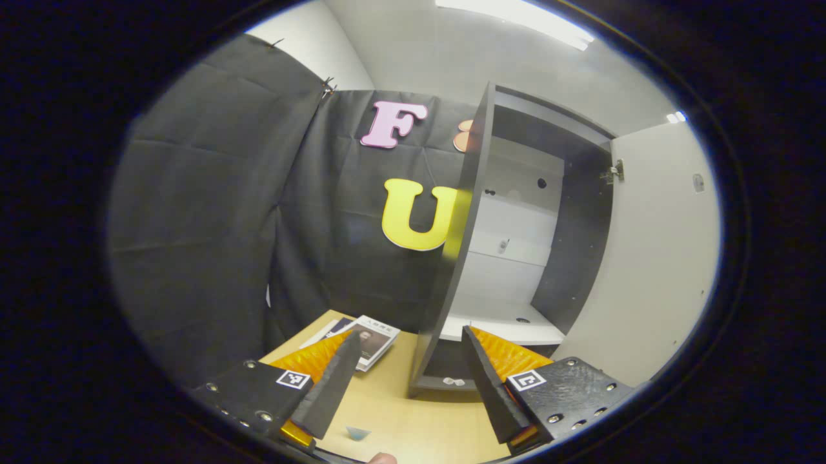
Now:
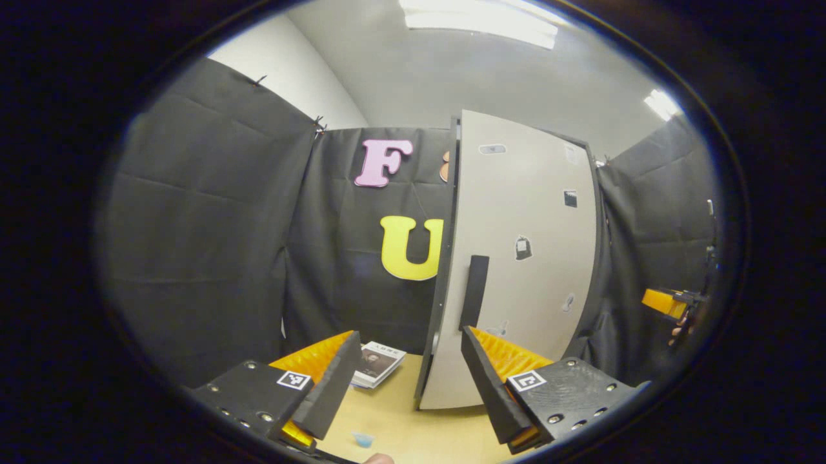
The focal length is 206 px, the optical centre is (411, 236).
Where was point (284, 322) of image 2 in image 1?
[270, 290]
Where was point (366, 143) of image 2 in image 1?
[378, 104]
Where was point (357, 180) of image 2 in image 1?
[364, 140]
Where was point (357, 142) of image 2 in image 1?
[367, 103]
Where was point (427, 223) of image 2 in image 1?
[435, 190]
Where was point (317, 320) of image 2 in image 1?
[305, 288]
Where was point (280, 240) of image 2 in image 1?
[273, 200]
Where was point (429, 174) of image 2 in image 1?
[442, 141]
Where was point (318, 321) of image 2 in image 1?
[306, 289]
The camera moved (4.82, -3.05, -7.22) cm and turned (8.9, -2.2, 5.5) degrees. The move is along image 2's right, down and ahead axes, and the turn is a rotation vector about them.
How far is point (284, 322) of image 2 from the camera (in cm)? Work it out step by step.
In image 1: (270, 290)
Lens distortion: too large to triangulate
Depth ≈ 92.0 cm
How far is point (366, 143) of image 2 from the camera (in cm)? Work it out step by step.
In image 1: (378, 104)
Lens distortion: too large to triangulate
Depth ≈ 105.9 cm
